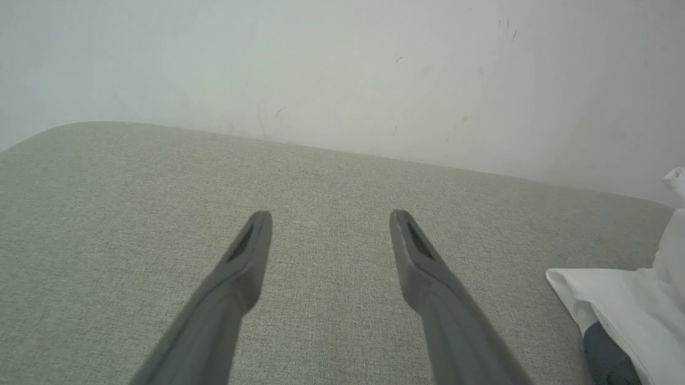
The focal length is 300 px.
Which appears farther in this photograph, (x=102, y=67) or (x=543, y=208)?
(x=102, y=67)

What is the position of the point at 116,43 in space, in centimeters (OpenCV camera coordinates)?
(-39.1, -25.7, 49.4)

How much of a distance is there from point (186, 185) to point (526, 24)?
553 mm

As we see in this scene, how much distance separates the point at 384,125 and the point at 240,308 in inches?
21.02

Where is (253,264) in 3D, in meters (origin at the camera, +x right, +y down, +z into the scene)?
(-0.024, 0.019, 0.081)

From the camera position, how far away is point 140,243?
0.251m

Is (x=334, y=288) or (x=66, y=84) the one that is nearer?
(x=334, y=288)

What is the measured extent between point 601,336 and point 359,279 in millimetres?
176

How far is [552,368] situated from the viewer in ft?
0.703

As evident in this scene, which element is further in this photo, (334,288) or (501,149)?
(501,149)

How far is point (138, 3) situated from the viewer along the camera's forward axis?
18.01 inches

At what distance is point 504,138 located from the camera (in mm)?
587

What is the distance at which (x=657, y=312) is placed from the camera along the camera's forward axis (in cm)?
22.9

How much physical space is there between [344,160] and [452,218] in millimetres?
168

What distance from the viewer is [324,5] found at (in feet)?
1.493

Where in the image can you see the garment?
[663,306]

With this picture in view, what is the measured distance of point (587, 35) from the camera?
1.546 feet

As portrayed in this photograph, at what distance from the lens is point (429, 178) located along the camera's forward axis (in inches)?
15.98
